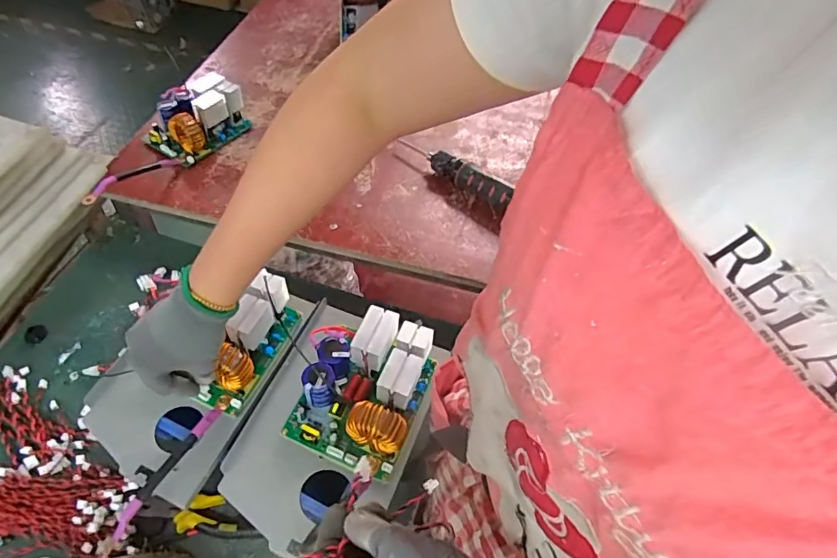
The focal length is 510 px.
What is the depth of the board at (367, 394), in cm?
53.1
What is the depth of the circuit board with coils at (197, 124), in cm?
85.0
